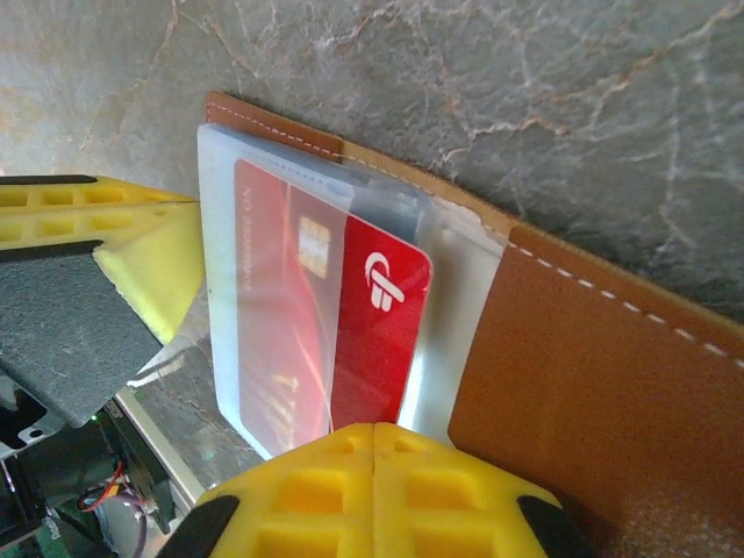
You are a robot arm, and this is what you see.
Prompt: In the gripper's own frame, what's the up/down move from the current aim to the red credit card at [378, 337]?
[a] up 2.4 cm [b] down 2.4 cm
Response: a

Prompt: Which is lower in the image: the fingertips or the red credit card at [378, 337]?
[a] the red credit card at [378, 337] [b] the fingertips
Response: b

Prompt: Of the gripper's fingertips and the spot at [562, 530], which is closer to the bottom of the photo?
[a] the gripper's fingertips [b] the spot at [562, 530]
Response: b

